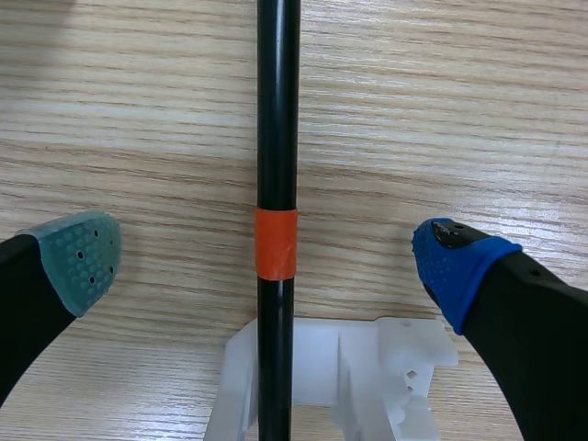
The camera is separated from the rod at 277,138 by 9 cm.
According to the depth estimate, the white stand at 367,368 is 12 cm from the camera.
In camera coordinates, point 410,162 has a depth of 13 cm.
